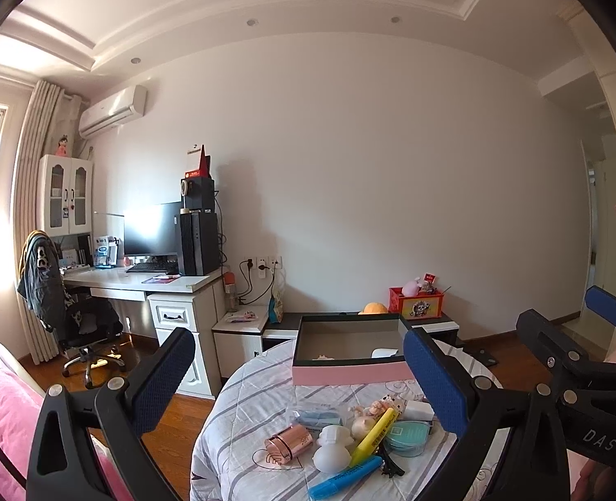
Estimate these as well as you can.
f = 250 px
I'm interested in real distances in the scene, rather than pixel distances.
Q1. how far apart point (390,255) and point (327,464)
A1. As the crow flies, point (390,255) to point (327,464) is 1.52 m.

Q2. Along the viewing direction, how far away is point (261,389)?
A2. The depth at point (261,389) is 0.42 m.

Q3. How far from the camera would you say point (421,282) is?
A3. The estimated depth of point (421,282) from the camera is 1.61 m.

Q4. How far into the scene is point (486,233), counting from the camera?
A4. The distance between the lens and point (486,233) is 1.59 m.

Q5. Between point (421,282) and point (261,389), what's the distance?
A5. Straight-line distance, point (421,282) to point (261,389): 1.48 m.

Q6. How far away does point (327,464) sit from the point where this was shot?
A6. From the viewpoint of this photo, point (327,464) is 0.23 m away.

